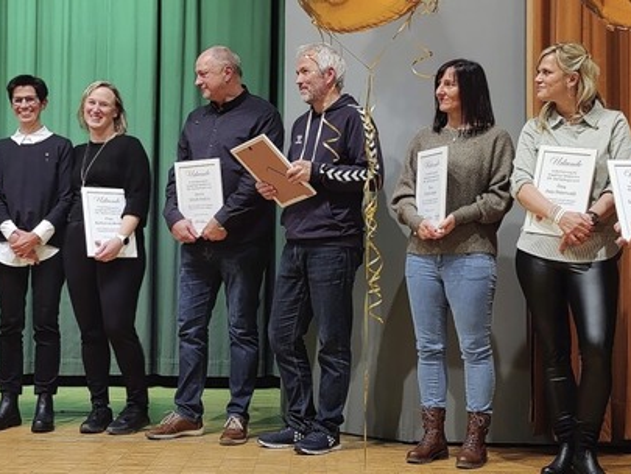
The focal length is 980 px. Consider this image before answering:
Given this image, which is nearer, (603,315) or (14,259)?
(603,315)

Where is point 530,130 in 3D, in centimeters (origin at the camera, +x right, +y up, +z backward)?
(80, 40, -369)

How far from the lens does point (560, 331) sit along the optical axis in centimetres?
358

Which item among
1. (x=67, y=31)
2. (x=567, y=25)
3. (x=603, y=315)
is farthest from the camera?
(x=67, y=31)

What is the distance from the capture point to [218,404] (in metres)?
5.52

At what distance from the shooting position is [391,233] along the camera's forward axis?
4.32 m

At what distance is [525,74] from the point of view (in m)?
4.18

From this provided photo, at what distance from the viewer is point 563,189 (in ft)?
11.5

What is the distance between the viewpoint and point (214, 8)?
20.1 feet

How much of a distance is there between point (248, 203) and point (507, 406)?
54.5 inches

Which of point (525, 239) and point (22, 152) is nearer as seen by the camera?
point (525, 239)

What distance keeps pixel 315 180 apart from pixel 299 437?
106 centimetres

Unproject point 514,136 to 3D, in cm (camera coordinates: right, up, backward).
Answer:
(84, 43, -418)

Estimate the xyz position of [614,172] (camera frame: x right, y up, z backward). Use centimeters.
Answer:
(98, 21, -324)

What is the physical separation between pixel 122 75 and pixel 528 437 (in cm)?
342

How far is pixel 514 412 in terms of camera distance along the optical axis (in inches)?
164

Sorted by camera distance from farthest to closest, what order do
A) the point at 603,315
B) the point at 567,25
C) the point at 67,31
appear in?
the point at 67,31
the point at 567,25
the point at 603,315

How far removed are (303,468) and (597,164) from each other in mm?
1528

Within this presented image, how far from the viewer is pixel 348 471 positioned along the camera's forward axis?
11.6 ft

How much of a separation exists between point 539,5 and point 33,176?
2.36 m

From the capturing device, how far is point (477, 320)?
3.73m

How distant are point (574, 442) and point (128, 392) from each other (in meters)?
2.02
